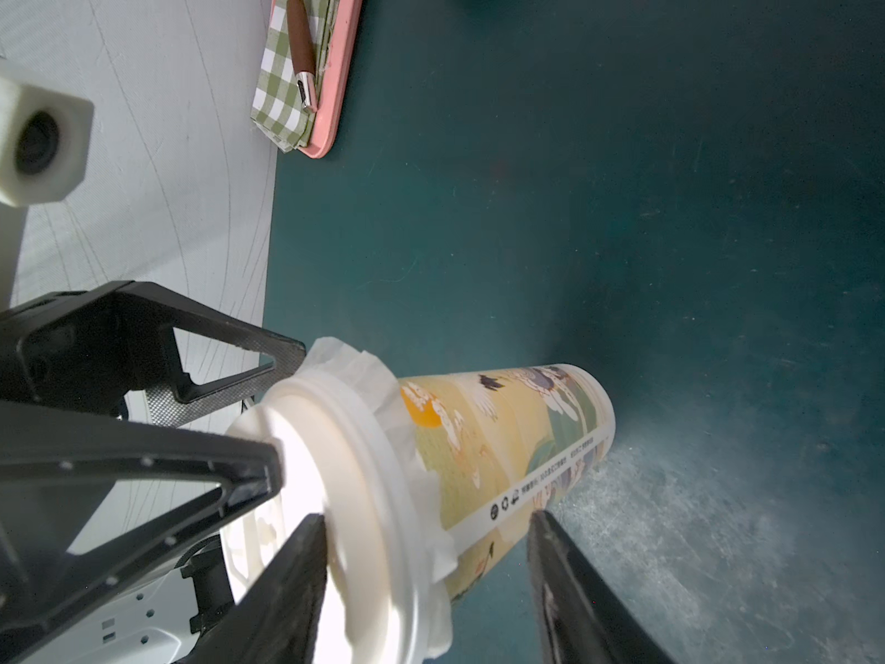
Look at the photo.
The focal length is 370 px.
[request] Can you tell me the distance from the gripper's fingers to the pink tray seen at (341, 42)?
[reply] Approximately 44.6 cm.
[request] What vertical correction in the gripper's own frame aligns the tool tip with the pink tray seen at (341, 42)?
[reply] 16.2 cm up.
